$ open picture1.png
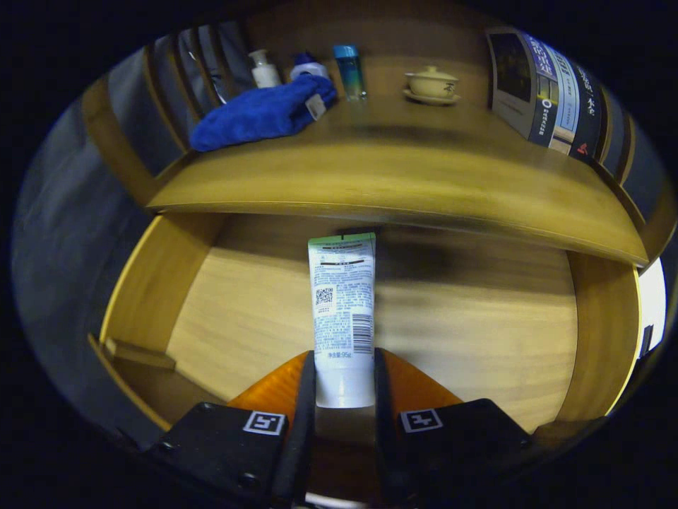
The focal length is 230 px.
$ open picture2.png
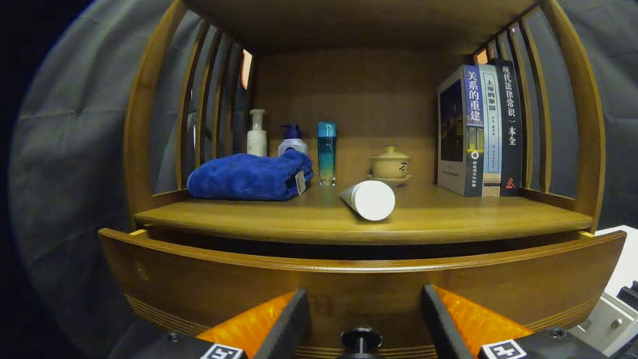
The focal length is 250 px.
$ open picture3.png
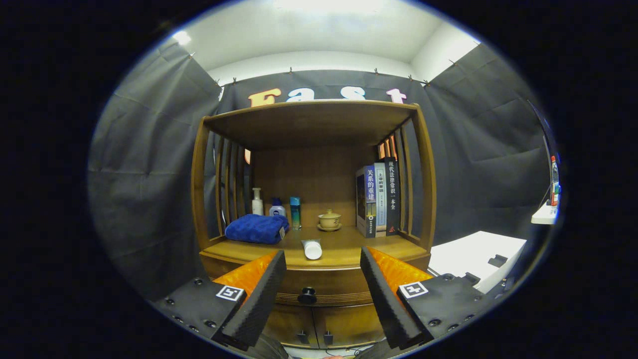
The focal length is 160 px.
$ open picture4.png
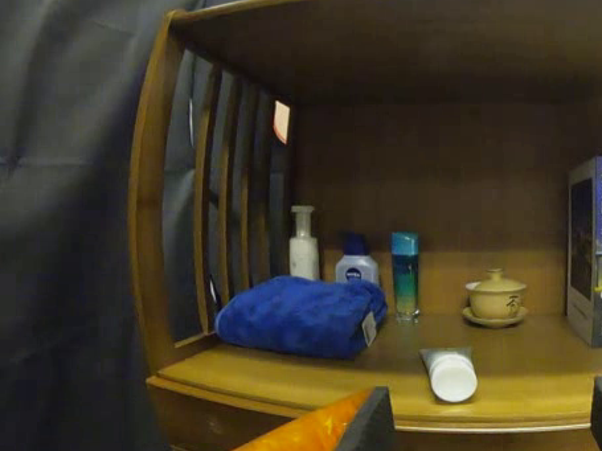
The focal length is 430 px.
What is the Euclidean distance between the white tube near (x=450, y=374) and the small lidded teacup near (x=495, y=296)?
25.9 cm
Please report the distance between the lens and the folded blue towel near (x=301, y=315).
50.8 cm
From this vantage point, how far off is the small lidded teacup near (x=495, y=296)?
54.8 cm
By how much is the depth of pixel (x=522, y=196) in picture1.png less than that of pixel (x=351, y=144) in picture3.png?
57.5 cm
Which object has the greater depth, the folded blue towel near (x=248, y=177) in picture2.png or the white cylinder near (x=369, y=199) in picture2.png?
the folded blue towel
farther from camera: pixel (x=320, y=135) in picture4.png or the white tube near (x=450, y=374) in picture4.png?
pixel (x=320, y=135) in picture4.png
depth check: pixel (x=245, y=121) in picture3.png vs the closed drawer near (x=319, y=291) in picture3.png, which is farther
pixel (x=245, y=121) in picture3.png
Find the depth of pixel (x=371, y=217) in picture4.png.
73.9 cm
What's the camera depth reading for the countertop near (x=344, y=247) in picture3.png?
42.9 cm
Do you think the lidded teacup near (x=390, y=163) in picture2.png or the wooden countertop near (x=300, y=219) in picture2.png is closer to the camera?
the wooden countertop
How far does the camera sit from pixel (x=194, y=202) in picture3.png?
32.8 cm
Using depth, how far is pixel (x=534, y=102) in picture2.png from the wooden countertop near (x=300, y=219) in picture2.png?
43.1 cm
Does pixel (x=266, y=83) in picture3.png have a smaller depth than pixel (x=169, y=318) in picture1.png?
no
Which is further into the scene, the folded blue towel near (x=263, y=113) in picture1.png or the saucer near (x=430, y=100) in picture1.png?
the saucer
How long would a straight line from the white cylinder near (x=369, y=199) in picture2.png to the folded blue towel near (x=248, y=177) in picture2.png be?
21.5 cm
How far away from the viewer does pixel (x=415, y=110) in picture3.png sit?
35.8 cm
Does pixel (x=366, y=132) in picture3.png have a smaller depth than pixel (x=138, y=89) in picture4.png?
yes
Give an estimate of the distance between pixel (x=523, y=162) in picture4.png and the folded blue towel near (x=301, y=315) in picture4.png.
45.0 cm
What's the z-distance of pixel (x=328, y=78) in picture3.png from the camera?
95.9 cm
